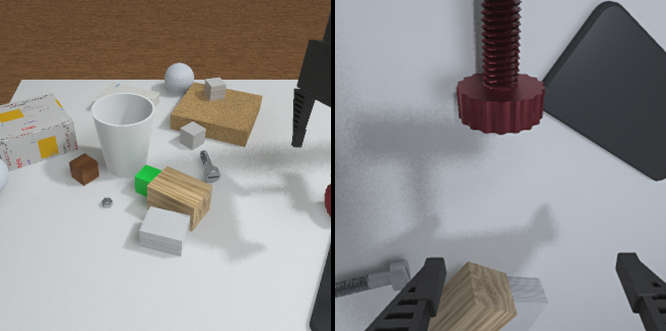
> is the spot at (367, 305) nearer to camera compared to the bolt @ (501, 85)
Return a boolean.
False
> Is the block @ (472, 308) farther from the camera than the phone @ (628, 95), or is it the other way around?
The block
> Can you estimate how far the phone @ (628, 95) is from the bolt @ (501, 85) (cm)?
~10.1 cm
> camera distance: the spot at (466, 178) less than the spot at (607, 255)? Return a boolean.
True
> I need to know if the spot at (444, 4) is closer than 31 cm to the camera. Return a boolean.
True
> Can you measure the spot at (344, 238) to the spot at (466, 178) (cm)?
~10.3 cm
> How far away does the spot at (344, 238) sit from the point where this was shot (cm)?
~23.0 cm
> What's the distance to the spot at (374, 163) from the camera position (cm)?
~20.0 cm
